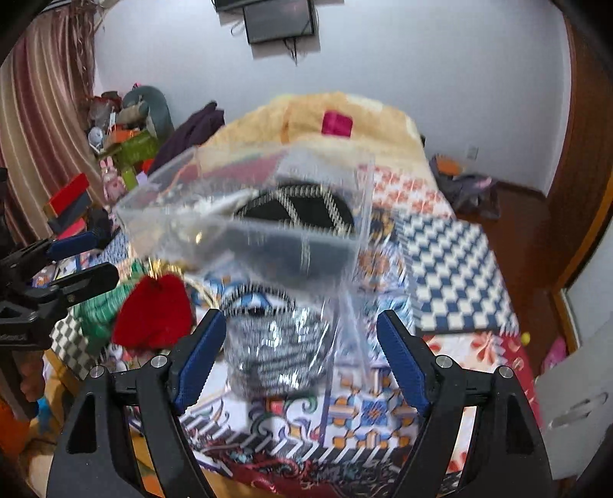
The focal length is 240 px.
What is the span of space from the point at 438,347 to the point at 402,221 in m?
0.16

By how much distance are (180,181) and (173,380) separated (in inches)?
11.59

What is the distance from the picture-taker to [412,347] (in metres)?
0.08

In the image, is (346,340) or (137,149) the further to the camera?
(137,149)

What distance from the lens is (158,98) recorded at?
121.9cm

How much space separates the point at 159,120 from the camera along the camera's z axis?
1.30 meters

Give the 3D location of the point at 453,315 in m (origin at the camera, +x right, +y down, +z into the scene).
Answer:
(0.137, 0.055, 0.173)

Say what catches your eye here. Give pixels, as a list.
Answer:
- sequined pouch [276,345]

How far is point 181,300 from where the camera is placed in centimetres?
16.9

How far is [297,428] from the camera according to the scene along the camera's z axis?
122 mm

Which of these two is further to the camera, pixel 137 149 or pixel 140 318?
pixel 137 149

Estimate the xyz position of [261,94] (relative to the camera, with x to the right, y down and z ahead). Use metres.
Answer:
(-0.243, -1.019, 1.256)

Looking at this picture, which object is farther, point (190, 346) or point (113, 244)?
point (113, 244)

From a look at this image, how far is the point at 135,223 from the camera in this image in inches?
7.85

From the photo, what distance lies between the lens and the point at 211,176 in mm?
334

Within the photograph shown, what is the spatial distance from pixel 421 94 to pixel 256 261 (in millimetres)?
1506

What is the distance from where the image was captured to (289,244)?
0.16 meters

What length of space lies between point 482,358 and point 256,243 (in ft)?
0.69
